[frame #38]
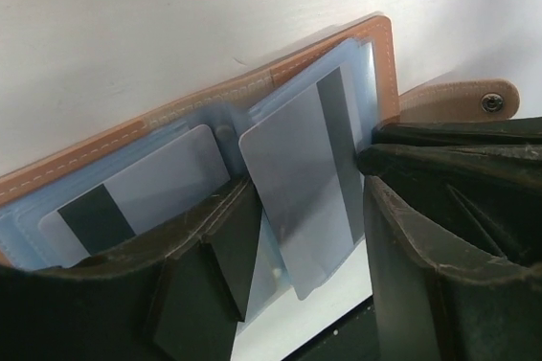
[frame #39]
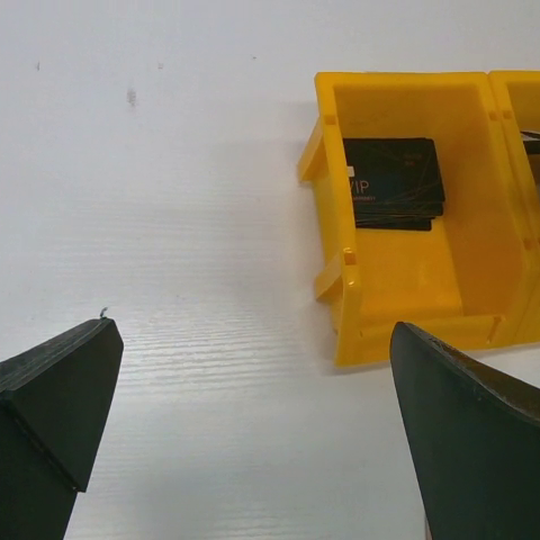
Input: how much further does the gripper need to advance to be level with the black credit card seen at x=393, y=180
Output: 205 mm
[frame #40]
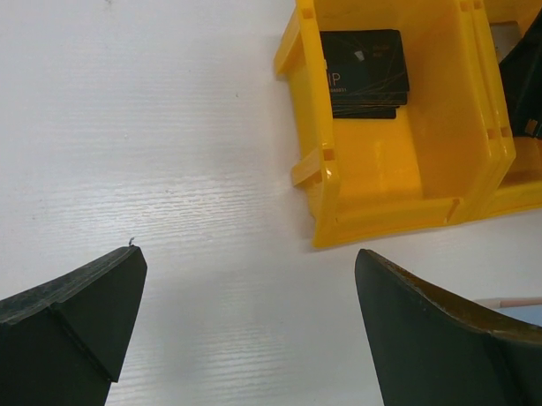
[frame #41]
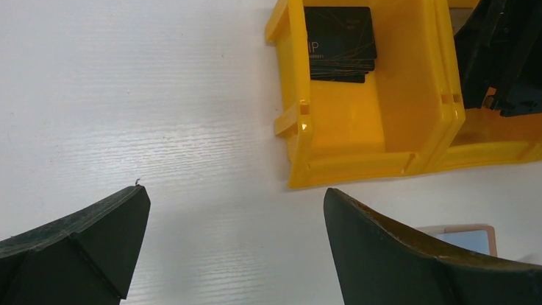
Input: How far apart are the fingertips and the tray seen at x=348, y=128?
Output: 194 mm
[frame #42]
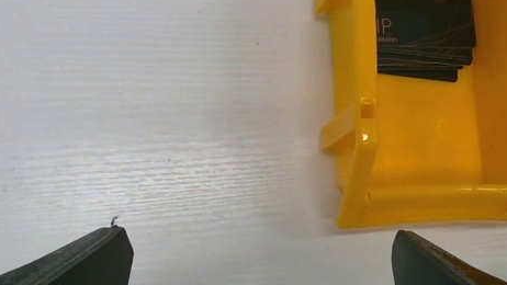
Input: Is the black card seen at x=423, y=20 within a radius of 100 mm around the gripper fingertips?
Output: No
